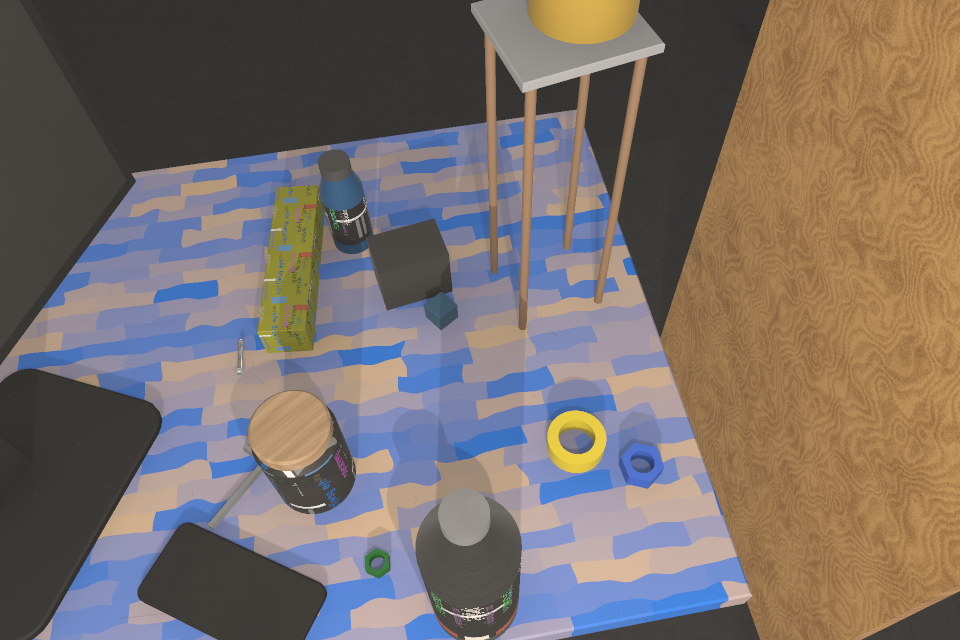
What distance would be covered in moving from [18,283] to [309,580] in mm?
329

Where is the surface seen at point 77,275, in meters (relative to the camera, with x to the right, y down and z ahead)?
(-0.423, -0.047, 0.801)

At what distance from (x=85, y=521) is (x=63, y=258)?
22.3 centimetres

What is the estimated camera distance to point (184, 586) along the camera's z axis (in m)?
0.614

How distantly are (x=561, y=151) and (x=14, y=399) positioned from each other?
616 millimetres

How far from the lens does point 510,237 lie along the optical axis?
0.812 metres

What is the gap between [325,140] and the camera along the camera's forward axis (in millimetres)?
1815

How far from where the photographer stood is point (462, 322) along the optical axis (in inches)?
29.73

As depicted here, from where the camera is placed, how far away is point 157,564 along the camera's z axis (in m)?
0.625

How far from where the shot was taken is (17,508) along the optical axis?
0.652 meters

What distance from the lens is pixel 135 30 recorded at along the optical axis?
2.066 m

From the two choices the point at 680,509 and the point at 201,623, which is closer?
the point at 201,623

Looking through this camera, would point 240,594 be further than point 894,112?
No

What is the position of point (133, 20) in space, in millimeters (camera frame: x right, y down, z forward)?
(-950, -821, 2091)

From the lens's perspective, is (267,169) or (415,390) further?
(267,169)

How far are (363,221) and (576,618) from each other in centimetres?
42.6

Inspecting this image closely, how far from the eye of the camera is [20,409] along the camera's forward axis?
704 millimetres
